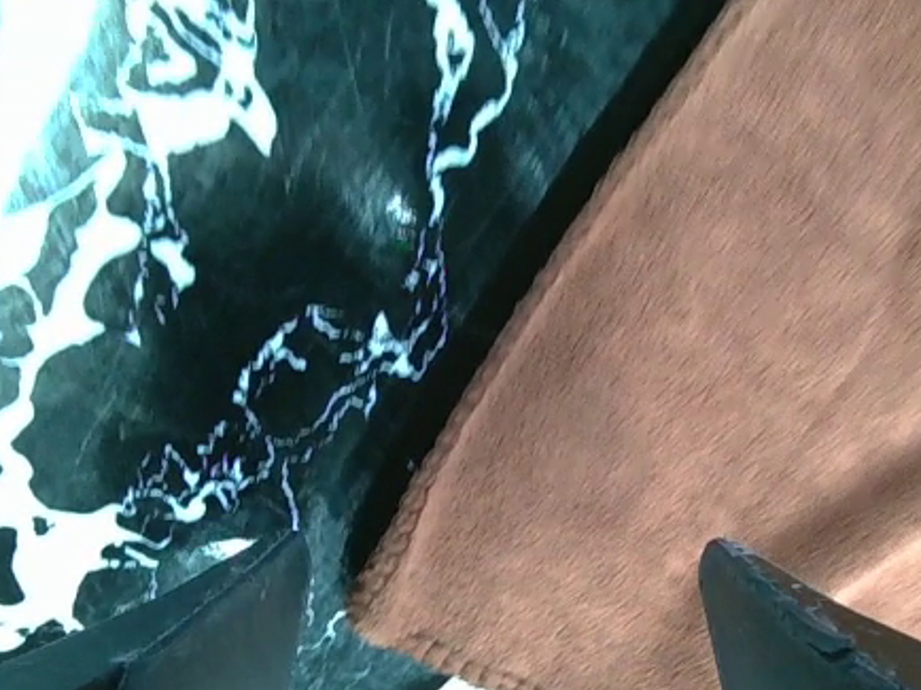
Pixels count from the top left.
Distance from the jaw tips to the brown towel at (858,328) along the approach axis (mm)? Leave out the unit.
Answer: 52
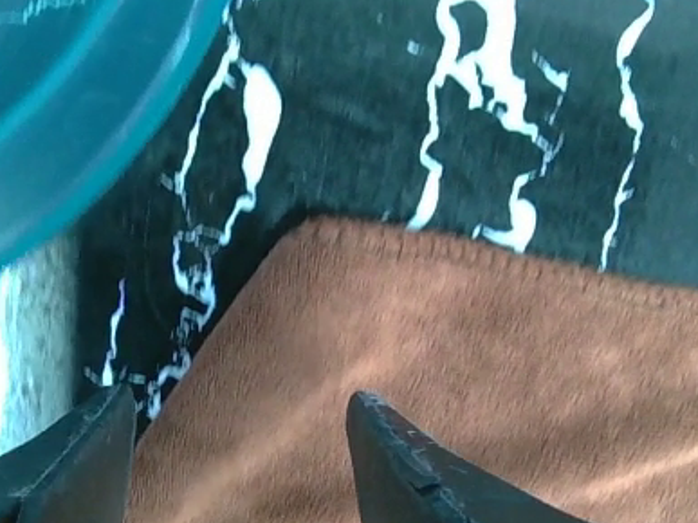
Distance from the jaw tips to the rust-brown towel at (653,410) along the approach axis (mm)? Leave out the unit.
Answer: 21
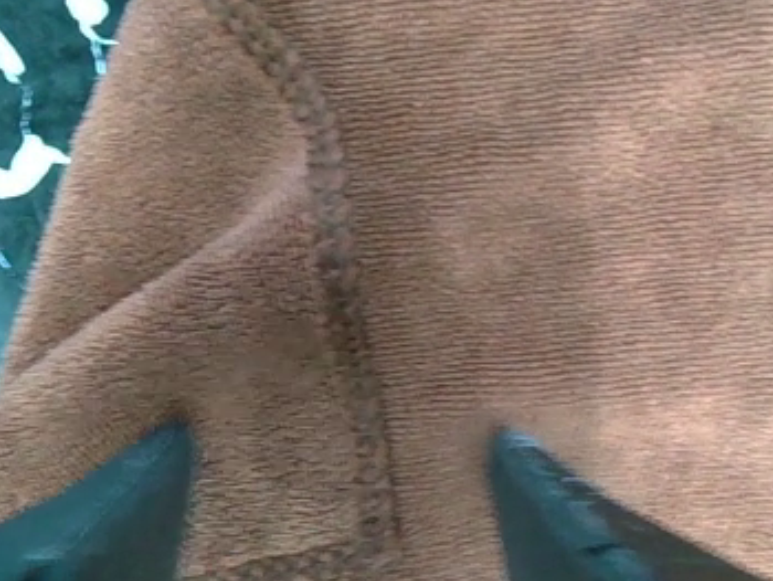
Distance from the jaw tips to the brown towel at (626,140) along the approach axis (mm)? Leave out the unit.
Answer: 35
